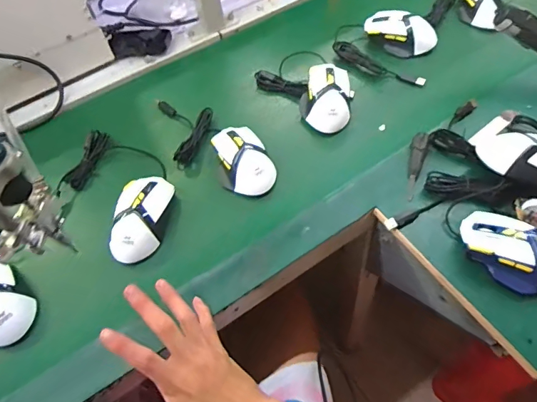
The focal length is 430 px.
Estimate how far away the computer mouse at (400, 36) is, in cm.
72.2
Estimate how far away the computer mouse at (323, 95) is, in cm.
64.8
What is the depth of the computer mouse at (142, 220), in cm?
56.1
